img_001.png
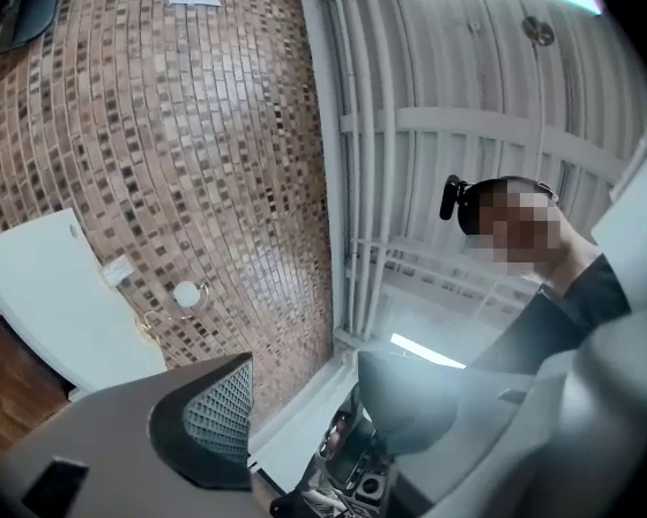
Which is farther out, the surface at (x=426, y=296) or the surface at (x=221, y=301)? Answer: the surface at (x=426, y=296)
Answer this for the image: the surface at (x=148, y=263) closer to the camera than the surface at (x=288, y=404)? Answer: yes
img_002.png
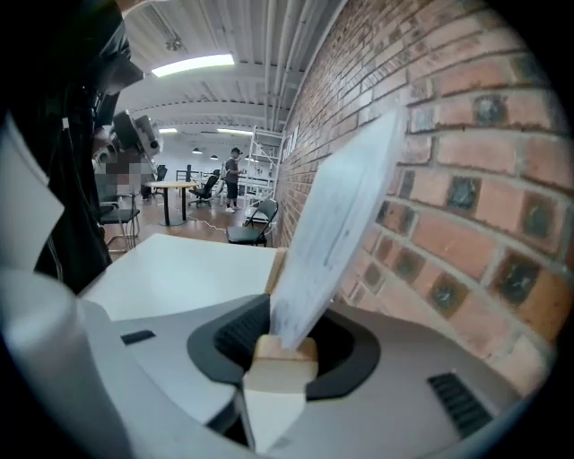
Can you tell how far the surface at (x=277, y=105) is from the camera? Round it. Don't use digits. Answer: two hundred eighteen centimetres
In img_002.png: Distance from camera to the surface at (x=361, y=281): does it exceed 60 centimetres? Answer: no
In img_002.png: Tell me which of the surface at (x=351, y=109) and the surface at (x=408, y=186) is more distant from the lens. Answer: the surface at (x=351, y=109)
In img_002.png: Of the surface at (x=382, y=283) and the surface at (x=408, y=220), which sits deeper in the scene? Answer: the surface at (x=382, y=283)
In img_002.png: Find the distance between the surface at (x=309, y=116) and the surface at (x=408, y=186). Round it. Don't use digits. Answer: ninety-seven centimetres
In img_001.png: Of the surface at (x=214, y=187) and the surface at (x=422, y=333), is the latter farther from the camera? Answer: yes
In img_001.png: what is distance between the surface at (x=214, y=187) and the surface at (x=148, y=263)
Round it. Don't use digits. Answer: fifty centimetres
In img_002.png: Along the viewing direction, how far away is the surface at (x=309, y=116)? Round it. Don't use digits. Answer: eighty centimetres
